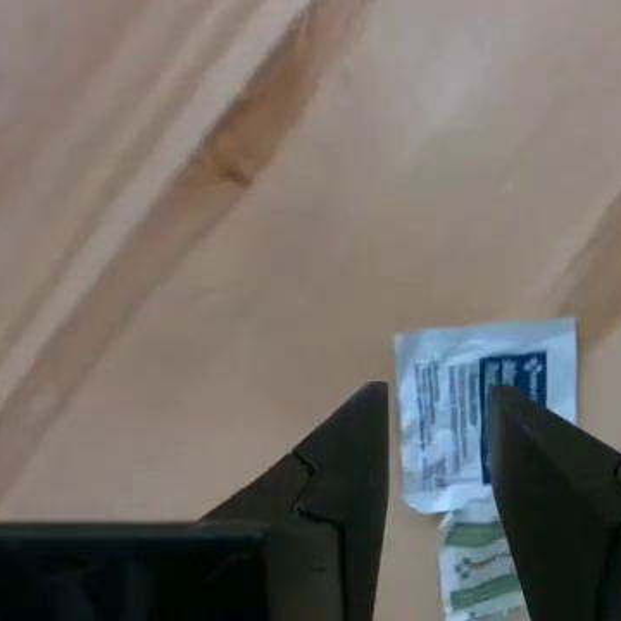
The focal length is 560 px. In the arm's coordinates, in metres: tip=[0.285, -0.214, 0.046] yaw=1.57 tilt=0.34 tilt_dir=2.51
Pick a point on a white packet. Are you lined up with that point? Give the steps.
White packet: pixel (456, 361)
Going straight down, the gripper lands at: (392, 376)
Offset right in the image ≈ 0.017 m
Offset up in the image ≈ 0.004 m
Image right, in the arm's axes = (cos(yaw), sin(yaw)) = (cos(1.57), sin(1.57)) = (0.001, 1.000)
Image up, in the arm's axes = (-sin(yaw), cos(yaw)) = (-1.000, 0.001)
Move = offset right × image right + offset up × image up = 0.017 × (0.001, 1.000) + 0.004 × (-1.000, 0.001) = (-0.004, 0.017) m
Goal = tip + move = (0.285, -0.214) + (-0.004, 0.017) = (0.281, -0.197) m
Distance to move = √((-0.004)² + 0.017²) = 0.017 m
Lined up (within 0.02 m)? 0.017 < 0.02, so yes
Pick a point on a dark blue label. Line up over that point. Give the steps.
Dark blue label: pixel (516, 371)
Going straight down, the gripper lands at: (392, 376)
Offset right in the image ≈ 0.035 m
Offset up in the image ≈ 0.000 m
Image right, in the arm's axes = (cos(yaw), sin(yaw)) = (cos(1.57), sin(1.57)) = (0.001, 1.000)
Image up, in the arm's axes = (-sin(yaw), cos(yaw)) = (-1.000, 0.001)
Move = offset right × image right + offset up × image up = 0.035 × (0.001, 1.000) + 0.000 × (-1.000, 0.001) = (0.000, 0.035) m
Goal = tip + move = (0.285, -0.214) + (0.000, 0.035) = (0.285, -0.179) m
Distance to move = √(0.000² + 0.035²) = 0.035 m
Lined up to begin with (within 0.02 m)? 0.035 ≥ 0.02, so no
